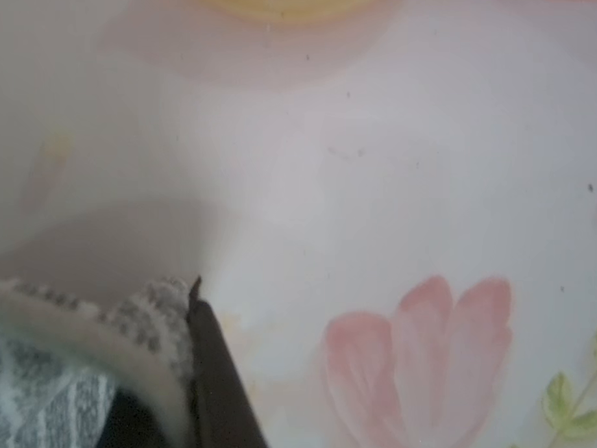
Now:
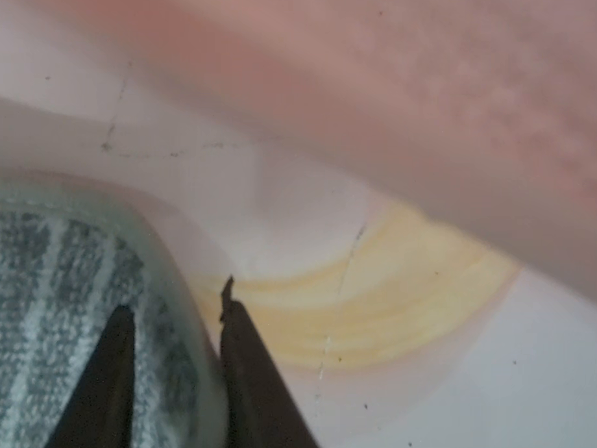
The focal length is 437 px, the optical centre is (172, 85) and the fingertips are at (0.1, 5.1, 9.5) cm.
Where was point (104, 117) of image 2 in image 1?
out of view
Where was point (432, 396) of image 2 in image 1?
[364, 54]
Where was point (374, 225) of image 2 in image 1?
out of view
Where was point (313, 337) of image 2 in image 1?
out of view
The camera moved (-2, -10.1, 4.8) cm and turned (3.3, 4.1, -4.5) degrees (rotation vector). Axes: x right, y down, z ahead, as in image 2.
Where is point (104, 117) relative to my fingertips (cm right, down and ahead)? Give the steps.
Same point in image 1: out of view, so can't triangulate
Estimated depth ≈ 11.9 cm
Right of the camera = (x - centre x) · depth / focal length = (104 - 172) · 11.9 / 437 = -1.9 cm
Down from the camera = (y - centre y) · depth / focal length = (117 - 85) · 11.9 / 437 = 0.9 cm
From the fingertips = (right, down, depth) - fingertips = (-1.9, 0.9, 11.9) - (0.1, 5.1, 9.5) = (-2.0, -4.2, 2.4) cm
Between the fingers? no
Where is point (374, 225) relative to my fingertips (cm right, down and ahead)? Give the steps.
Same point in image 1: out of view, so can't triangulate
Estimated depth ≈ 14.5 cm
Right of the camera ≈ 6.7 cm
Down from the camera ≈ 4.3 cm
From the fingertips = (right, down, depth) - fingertips = (6.7, 4.3, 14.5) - (0.1, 5.1, 9.5) = (6.6, -0.8, 5.0) cm
Between the fingers? no
